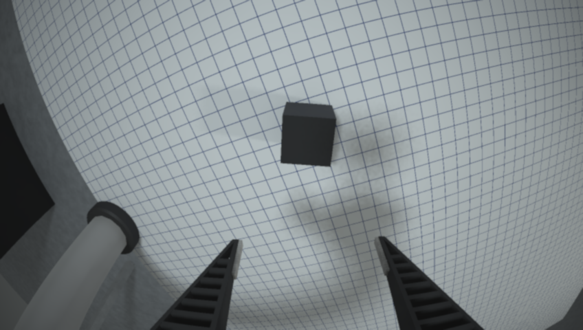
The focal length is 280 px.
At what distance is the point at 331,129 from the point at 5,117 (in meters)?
1.90

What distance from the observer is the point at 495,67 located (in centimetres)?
23.1

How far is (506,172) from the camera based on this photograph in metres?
0.29

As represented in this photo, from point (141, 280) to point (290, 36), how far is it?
6.000 ft

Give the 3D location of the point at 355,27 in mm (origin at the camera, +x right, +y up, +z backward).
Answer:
(59, 126, -230)

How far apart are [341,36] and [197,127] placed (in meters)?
0.17

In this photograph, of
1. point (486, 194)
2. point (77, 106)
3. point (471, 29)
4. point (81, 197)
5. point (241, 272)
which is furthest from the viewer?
point (81, 197)

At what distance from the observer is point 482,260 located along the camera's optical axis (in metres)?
0.36

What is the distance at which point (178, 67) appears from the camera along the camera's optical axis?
0.25 metres

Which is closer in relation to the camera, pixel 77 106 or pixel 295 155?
pixel 295 155

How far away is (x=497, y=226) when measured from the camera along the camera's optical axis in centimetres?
32.5

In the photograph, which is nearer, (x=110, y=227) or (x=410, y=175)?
(x=410, y=175)

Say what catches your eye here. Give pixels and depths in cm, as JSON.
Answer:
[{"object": "block", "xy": [307, 134], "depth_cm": 23.3}]

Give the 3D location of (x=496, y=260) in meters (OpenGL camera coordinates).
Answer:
(0.343, -0.160, -0.359)

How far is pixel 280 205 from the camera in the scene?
1.059ft

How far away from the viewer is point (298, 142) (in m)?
0.24

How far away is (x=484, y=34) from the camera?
217 millimetres

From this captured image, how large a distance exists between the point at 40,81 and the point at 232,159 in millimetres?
302
